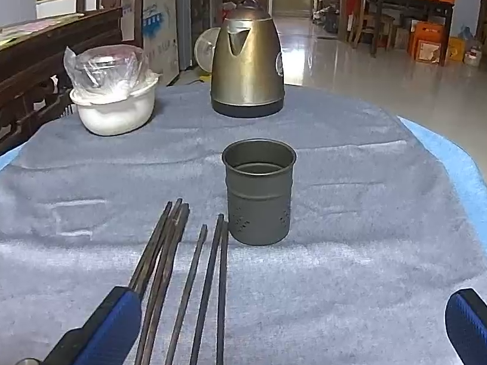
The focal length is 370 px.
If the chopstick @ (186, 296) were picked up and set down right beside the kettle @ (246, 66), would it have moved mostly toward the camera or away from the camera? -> away from the camera
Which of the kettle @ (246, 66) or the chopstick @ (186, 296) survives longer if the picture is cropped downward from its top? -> the chopstick
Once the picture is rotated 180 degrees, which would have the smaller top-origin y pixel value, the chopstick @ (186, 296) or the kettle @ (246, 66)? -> the chopstick
